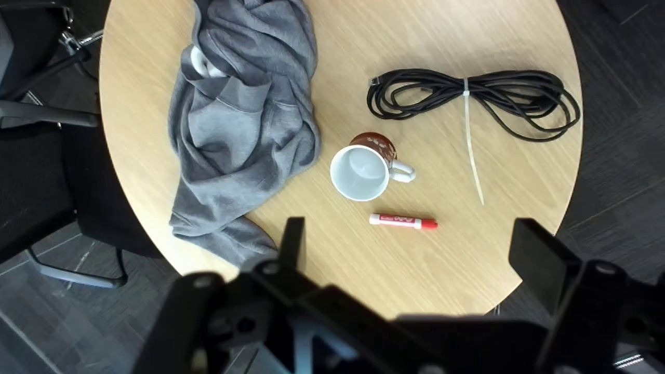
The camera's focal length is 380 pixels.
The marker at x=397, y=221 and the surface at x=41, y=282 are 2581mm apart.
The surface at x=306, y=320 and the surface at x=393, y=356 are 25mm apart.
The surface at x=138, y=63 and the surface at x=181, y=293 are 754mm apart.
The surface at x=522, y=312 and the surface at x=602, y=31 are 1073mm apart.
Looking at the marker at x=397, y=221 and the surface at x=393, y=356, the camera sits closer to the surface at x=393, y=356.
